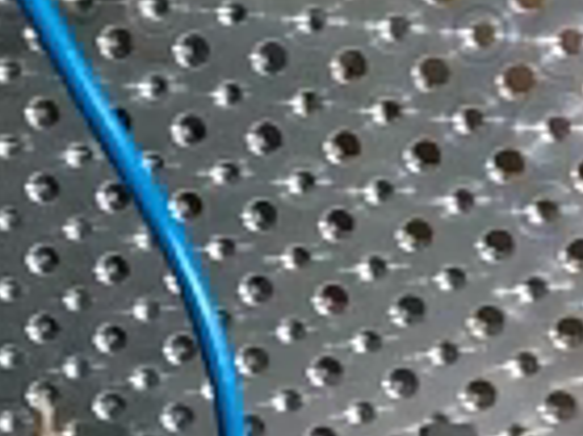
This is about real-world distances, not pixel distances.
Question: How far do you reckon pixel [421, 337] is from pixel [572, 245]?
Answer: 44 mm

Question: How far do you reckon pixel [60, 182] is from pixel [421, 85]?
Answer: 99 mm

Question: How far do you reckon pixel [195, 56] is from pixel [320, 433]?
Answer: 106 mm

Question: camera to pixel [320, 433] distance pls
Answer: 341 mm

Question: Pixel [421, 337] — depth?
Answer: 323 mm

